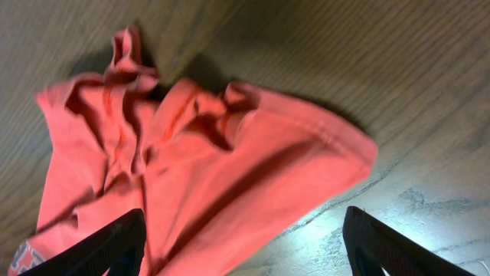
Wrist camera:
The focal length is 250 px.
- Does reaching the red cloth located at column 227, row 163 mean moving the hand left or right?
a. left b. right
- a
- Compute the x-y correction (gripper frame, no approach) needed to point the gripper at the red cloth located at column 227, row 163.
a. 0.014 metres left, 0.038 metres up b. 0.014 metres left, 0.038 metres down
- b
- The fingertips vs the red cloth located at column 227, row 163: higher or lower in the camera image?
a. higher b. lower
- b
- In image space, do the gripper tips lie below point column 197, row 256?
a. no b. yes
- a
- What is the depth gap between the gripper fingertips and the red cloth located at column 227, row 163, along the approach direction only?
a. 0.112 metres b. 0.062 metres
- a
